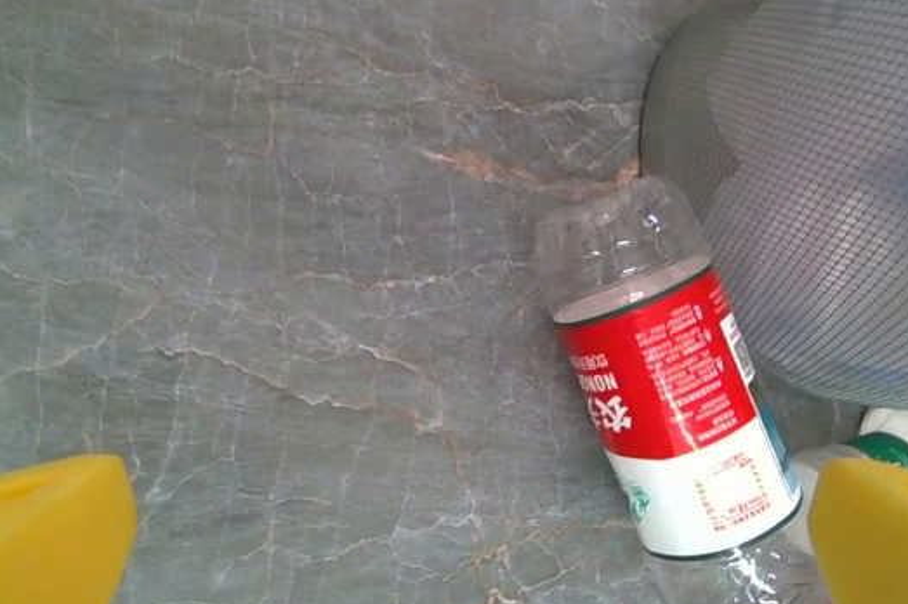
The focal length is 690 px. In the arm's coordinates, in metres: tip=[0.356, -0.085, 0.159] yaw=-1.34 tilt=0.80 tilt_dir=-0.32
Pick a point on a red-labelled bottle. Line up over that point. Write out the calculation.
Red-labelled bottle: pixel (662, 398)
Spot straight below the gripper: (262, 429)
Error right in the image ≈ 0.120 m
Error up in the image ≈ 0.008 m
Image right, in the arm's axes = (cos(yaw), sin(yaw)) = (cos(-1.34), sin(-1.34)) = (0.229, -0.973)
Image up, in the arm's axes = (-sin(yaw), cos(yaw)) = (0.973, 0.229)
Move = error right * image right + error up * image up = 0.120 * (0.229, -0.973) + 0.008 * (0.973, 0.229) = (0.035, -0.115) m
Goal = tip + move = (0.356, -0.085) + (0.035, -0.115) = (0.391, -0.200) m
Distance to move = sqrt(0.035^2 + (-0.115)^2) = 0.120 m
Lined up before the move (within 0.02 m)? 0.120 >= 0.02, so no
